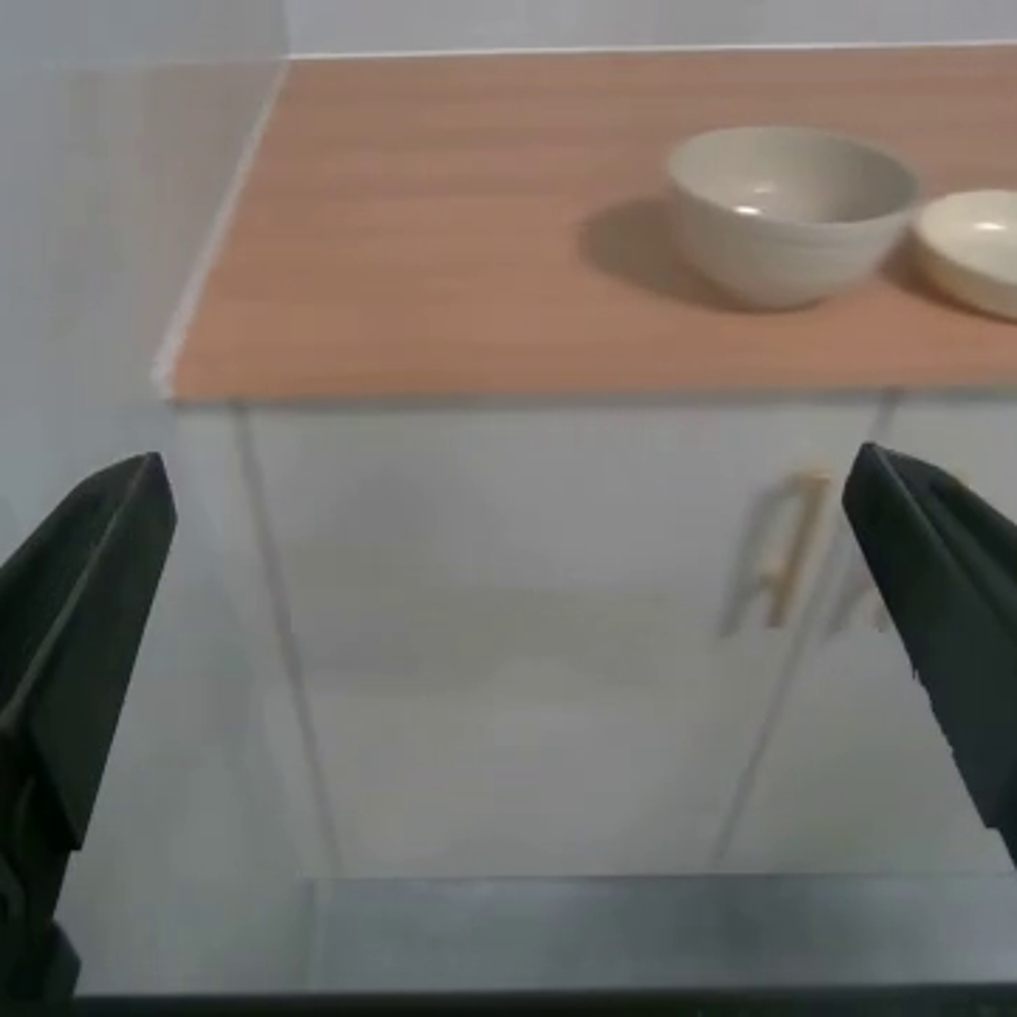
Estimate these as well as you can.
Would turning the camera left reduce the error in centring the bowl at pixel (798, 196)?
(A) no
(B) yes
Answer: (A) no
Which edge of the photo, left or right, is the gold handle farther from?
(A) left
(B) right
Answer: (A) left
